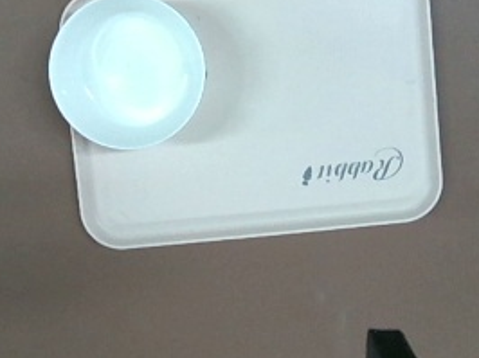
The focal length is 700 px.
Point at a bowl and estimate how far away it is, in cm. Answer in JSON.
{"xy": [126, 63], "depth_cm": 57.0}
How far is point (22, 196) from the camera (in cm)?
59.6
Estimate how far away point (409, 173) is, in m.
0.59
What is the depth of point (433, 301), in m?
0.60
